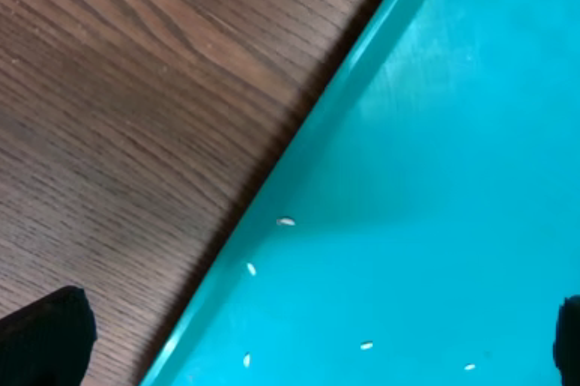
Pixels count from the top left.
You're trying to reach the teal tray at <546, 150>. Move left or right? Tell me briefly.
Right, as far as I can tell.
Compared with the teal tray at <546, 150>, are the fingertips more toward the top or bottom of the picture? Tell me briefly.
The fingertips are closer to the bottom edge than the teal tray at <546, 150>.
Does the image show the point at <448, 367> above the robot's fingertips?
No.
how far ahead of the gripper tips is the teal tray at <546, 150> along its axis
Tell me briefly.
Approx. 4.7 in.
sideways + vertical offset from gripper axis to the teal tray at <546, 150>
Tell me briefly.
It's 3.8 in to the right and 1.0 in down.
